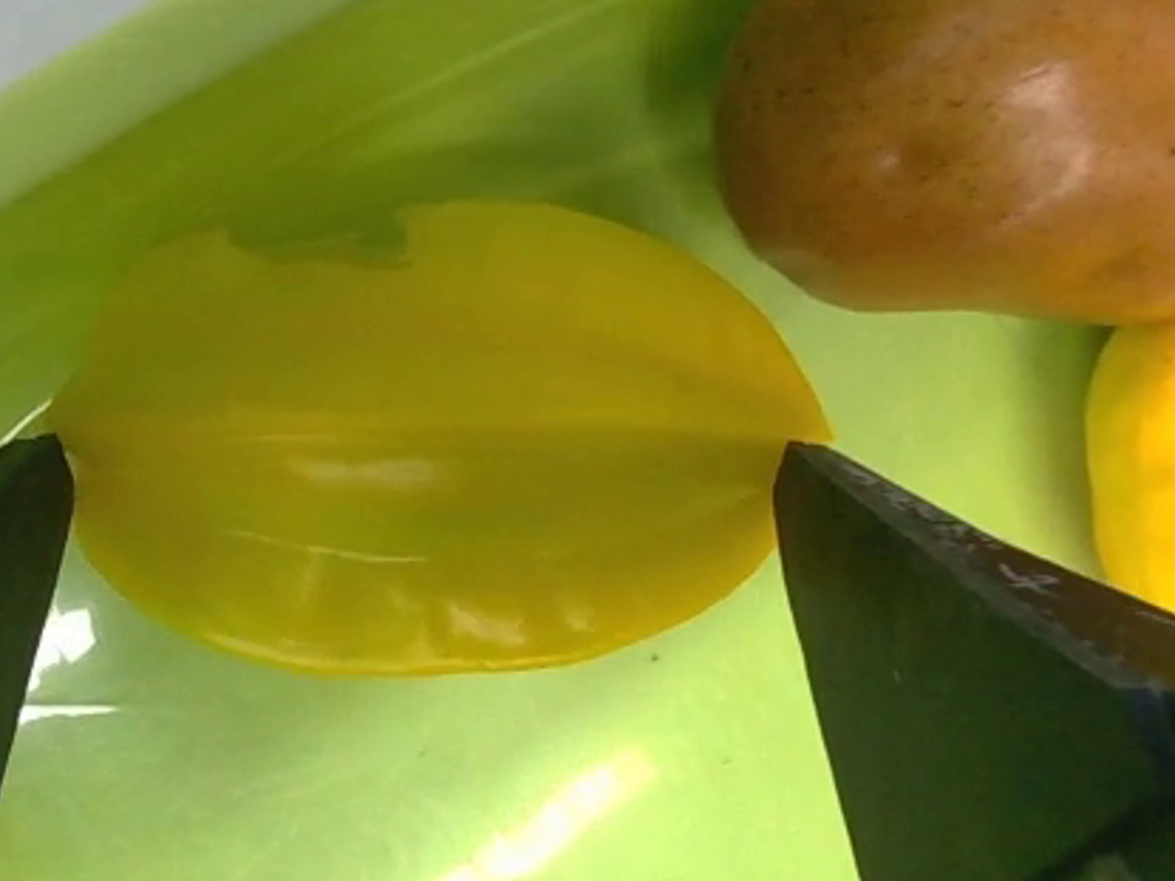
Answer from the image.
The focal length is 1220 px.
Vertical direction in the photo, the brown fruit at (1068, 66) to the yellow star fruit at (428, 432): down.
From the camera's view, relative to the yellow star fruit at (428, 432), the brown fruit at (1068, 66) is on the right.
